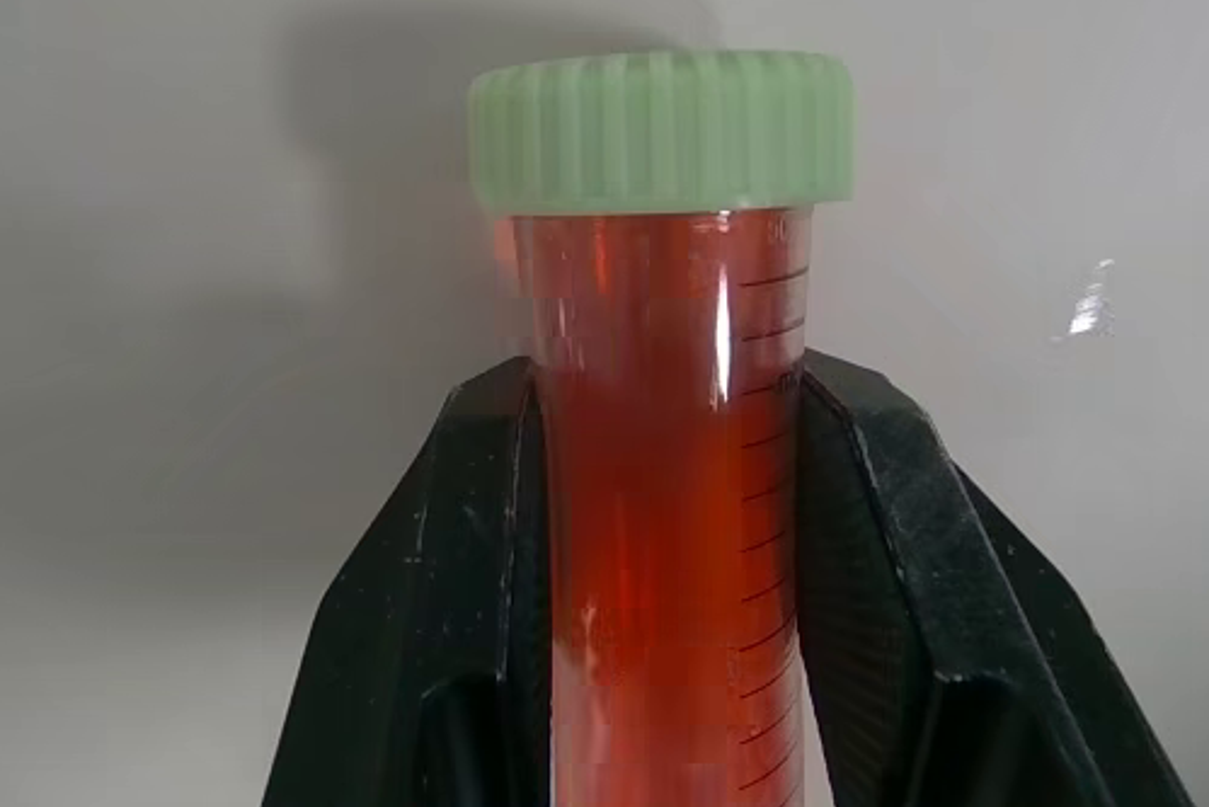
Depth to the pale green cap at pixel 662,134, please. Tell me briefly.

3 inches or so.

Does a 0.9 inches opening suffice to grasp the pale green cap at pixel 662,134 across its width? (yes/no)

yes

